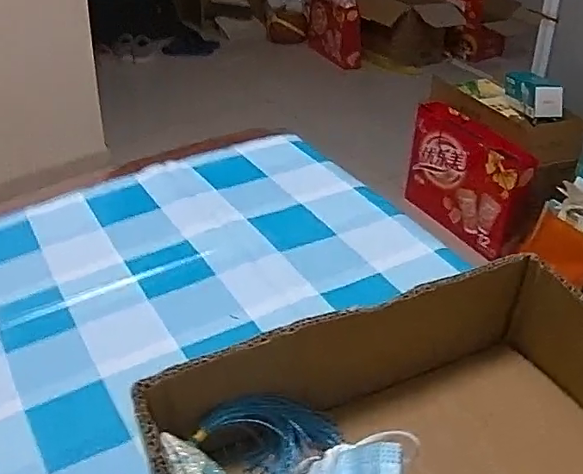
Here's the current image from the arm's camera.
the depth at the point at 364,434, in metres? 0.344 m
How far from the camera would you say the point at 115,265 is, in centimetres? 49.3 cm
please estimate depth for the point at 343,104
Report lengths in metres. 2.709 m
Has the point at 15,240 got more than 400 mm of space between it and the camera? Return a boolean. True
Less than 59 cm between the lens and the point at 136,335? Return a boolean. True
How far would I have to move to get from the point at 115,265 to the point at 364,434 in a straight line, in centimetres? 25.0 cm
